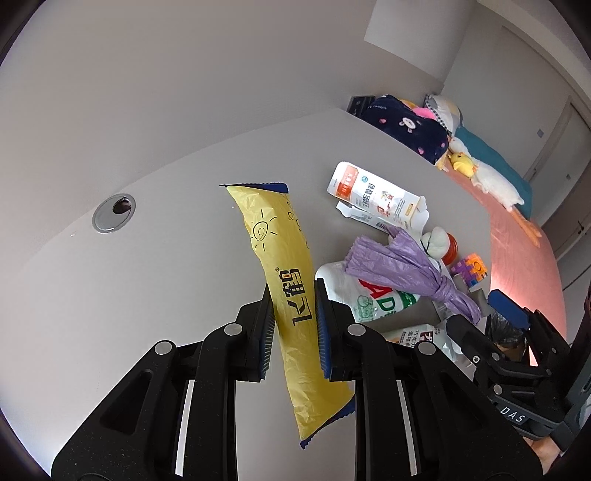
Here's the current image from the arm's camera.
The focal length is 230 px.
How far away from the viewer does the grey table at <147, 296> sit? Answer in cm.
That's 17 cm.
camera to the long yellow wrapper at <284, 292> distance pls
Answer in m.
Roughly 0.10 m.
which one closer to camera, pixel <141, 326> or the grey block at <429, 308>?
Pixel <141, 326>, by the look of it.
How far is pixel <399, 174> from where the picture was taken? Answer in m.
Somewhere near 0.39 m.
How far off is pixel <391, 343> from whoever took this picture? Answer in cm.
About 7 cm from the camera.
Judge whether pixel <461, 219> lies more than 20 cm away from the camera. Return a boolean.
True
